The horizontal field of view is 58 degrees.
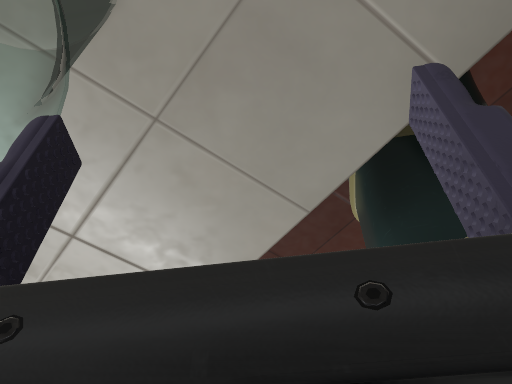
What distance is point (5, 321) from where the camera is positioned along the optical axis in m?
0.07

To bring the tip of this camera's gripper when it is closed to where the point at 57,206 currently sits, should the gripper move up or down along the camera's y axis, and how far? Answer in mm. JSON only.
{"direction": "down", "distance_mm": 28}

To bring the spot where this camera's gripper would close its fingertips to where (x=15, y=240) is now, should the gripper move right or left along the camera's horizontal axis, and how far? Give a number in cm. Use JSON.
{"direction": "left", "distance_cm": 5.5}

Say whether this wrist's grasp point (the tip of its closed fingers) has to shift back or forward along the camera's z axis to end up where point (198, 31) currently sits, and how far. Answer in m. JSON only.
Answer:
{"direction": "forward", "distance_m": 0.285}

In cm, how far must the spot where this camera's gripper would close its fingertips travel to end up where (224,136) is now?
36.1

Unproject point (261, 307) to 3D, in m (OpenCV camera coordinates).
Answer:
(0.001, 0.015, 0.061)

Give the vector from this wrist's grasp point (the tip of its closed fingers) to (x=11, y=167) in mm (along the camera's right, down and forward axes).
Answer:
(-60, 17, -25)

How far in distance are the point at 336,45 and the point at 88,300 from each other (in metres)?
0.42

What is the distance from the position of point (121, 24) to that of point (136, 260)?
1.059 ft

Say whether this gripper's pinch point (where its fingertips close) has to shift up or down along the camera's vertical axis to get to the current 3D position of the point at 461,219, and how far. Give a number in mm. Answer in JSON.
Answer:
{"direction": "down", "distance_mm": 31}

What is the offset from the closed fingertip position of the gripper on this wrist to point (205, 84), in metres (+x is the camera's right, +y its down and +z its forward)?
(-0.045, -0.085, 0.319)

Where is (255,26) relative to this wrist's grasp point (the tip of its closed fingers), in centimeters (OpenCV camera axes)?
(0.6, -13.1, 28.2)

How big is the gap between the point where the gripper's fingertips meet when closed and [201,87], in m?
0.34

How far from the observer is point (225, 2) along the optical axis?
420 mm

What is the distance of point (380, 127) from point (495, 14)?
0.15m

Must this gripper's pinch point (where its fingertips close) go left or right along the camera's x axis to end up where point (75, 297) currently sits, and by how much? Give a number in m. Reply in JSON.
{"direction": "left", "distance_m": 0.020}

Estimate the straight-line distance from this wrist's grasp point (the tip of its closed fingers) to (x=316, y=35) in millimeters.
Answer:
320

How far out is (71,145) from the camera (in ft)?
0.51

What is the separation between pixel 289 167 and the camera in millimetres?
534

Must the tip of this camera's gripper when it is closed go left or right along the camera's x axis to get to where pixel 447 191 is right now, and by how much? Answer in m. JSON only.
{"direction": "right", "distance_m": 0.056}
